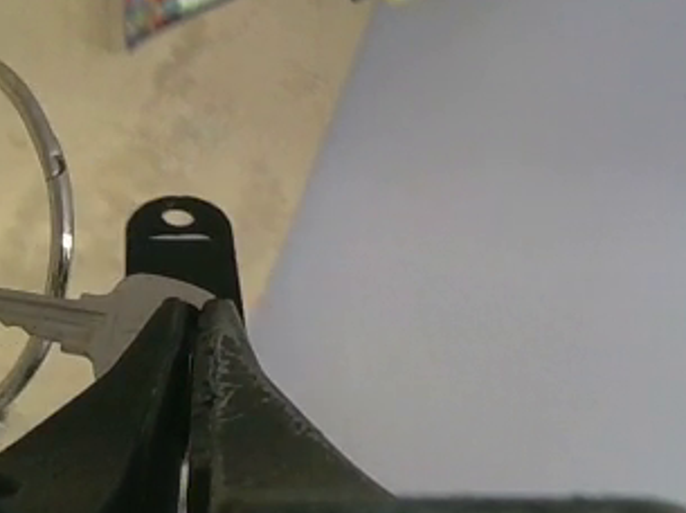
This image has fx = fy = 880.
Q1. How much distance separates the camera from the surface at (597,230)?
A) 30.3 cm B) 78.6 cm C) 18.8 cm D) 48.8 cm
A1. B) 78.6 cm

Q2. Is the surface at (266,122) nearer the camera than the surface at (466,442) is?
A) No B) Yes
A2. B) Yes

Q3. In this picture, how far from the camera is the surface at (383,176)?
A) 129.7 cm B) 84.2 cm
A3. B) 84.2 cm

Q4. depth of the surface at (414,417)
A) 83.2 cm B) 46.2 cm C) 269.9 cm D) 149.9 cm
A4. A) 83.2 cm

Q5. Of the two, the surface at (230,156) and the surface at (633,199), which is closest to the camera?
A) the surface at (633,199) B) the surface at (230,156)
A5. B) the surface at (230,156)

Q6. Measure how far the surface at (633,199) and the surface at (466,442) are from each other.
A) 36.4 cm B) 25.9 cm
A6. B) 25.9 cm

